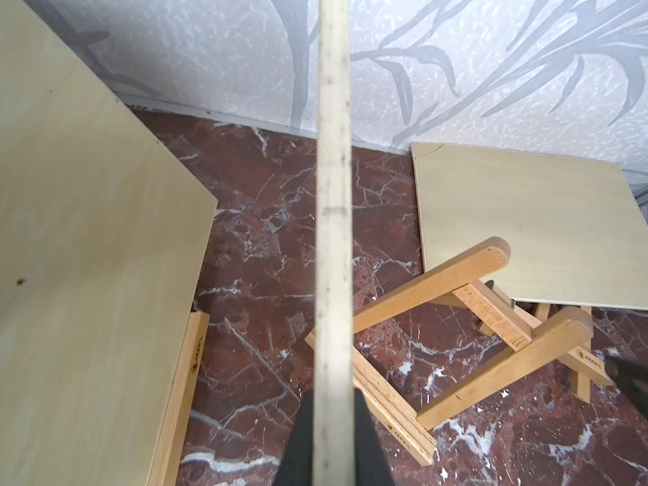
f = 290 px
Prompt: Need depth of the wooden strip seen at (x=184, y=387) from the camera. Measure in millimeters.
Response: approximately 309 millimeters

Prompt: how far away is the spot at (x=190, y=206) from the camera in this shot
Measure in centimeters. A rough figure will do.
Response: approximately 35 centimeters

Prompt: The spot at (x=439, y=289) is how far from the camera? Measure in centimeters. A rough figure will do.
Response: approximately 25 centimeters

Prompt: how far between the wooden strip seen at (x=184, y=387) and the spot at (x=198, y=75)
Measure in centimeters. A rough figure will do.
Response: approximately 45 centimeters

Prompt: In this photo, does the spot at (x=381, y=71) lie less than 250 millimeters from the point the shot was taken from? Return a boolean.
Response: false

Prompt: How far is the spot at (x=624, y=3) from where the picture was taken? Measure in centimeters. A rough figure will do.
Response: approximately 36 centimeters

